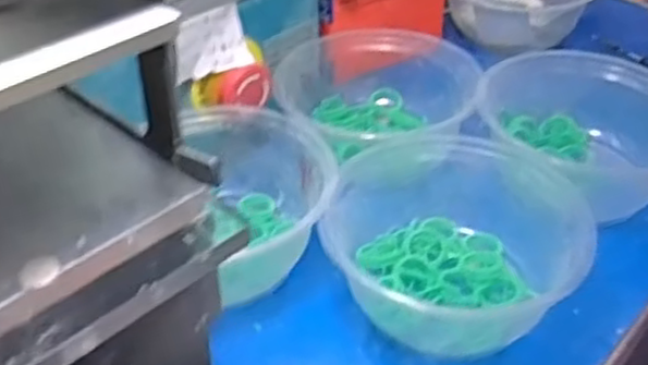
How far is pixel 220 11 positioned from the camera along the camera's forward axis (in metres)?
0.47

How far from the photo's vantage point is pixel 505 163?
433 millimetres

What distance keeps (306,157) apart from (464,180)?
0.10m

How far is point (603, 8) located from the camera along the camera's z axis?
0.70 meters

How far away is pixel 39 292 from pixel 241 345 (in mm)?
194

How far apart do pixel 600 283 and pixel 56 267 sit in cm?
31.0

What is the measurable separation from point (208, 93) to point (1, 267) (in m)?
0.27

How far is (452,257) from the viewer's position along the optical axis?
1.401ft

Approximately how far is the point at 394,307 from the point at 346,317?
0.05m

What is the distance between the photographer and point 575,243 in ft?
1.27

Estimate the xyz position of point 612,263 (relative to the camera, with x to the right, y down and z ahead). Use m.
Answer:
(0.168, 0.046, 0.448)

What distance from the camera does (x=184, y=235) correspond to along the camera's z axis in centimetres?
24.5

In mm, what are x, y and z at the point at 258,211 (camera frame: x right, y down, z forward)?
(-39, 17, 470)

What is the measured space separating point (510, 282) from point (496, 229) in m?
0.05

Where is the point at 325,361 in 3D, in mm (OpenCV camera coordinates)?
(1, 89, 397)

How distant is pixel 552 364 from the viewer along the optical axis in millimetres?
398

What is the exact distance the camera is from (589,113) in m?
0.53

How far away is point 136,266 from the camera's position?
23.5 centimetres
